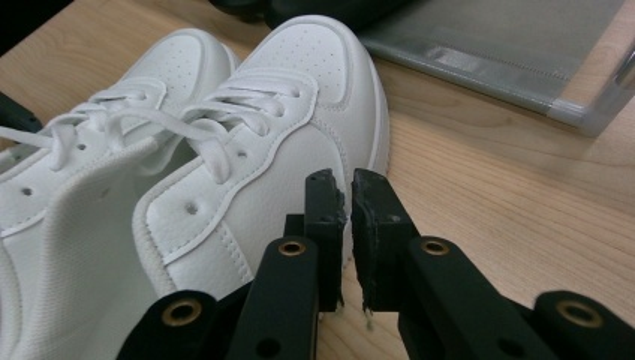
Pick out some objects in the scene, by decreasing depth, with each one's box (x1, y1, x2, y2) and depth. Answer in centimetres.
clear plastic container: [358, 0, 635, 136], 20.1 cm
white sneaker: [133, 16, 389, 298], 15.4 cm
black object: [118, 170, 635, 360], 6.8 cm

